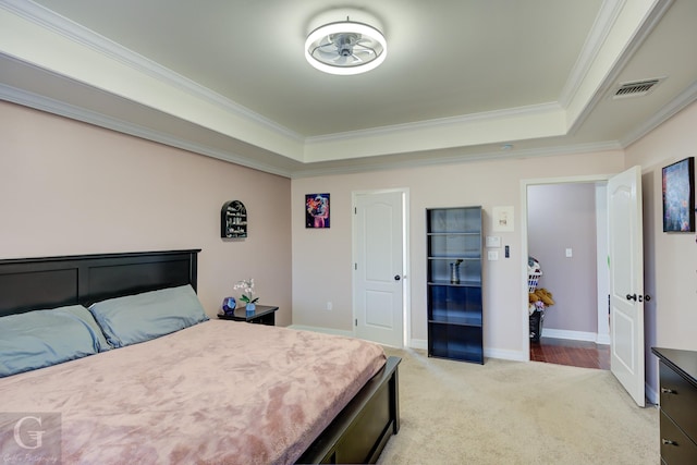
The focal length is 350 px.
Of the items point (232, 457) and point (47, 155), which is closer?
point (232, 457)

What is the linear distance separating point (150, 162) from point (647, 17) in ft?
11.8

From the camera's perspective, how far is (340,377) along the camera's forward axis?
6.40 feet

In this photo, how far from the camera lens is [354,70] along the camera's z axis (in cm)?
238

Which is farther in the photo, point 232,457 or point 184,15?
point 184,15

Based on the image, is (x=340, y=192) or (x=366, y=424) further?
(x=340, y=192)

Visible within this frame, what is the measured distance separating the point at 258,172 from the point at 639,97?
3.86 meters

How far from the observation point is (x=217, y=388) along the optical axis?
5.64 feet

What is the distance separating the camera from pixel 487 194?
4160mm

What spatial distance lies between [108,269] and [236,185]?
1751 millimetres

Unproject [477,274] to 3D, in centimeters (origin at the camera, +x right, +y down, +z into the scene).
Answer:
(157, 52, 421)

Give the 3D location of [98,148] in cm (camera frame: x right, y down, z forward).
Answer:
(-201, -67, 278)

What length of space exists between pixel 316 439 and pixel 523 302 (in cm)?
320

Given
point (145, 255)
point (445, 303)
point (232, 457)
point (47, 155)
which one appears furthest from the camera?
point (445, 303)

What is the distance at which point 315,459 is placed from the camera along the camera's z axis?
154 cm

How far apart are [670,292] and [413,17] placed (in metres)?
2.79

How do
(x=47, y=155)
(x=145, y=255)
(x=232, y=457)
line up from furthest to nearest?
1. (x=145, y=255)
2. (x=47, y=155)
3. (x=232, y=457)

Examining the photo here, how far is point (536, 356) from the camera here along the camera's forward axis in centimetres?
417

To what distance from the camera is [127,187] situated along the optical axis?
9.78 ft

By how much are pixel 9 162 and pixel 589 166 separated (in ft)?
16.6

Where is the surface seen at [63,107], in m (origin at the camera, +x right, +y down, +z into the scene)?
(-2.06, -0.91, 2.50)

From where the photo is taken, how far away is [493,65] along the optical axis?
8.66ft

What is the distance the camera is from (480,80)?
2.87 metres
